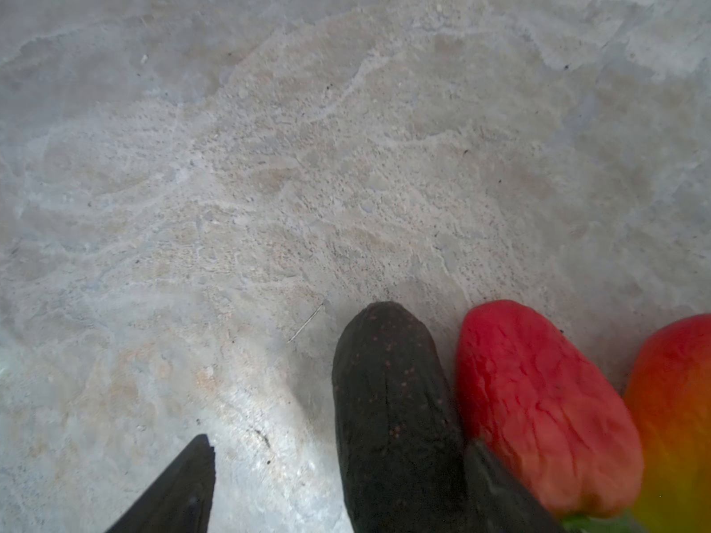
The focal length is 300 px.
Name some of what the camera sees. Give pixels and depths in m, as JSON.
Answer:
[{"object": "counter", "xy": [214, 184], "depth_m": 0.156}, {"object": "avocado", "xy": [389, 405], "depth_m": 0.094}, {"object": "strawberry", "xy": [542, 405], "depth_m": 0.099}]

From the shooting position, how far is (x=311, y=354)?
0.470ft

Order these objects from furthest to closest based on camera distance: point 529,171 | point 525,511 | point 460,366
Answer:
point 529,171, point 460,366, point 525,511

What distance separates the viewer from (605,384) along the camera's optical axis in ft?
0.350

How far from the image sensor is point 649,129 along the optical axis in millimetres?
146

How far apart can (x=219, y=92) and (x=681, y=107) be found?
0.748ft

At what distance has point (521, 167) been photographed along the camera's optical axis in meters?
0.147

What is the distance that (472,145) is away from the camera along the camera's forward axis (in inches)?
5.90

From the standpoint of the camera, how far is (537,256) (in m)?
0.142

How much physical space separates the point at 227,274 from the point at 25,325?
4.32 inches

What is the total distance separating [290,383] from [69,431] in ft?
0.377

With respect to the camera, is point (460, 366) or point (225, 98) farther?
point (225, 98)

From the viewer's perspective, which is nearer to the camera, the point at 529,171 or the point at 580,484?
the point at 580,484

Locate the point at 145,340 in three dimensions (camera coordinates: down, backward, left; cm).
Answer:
(3.5, -14.9, 10.5)

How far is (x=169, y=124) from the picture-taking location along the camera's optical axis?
0.161 metres

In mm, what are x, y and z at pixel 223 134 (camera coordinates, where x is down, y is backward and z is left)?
(-64, -158, 69)

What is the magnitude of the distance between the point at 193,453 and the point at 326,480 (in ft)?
0.252

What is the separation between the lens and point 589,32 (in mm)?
153
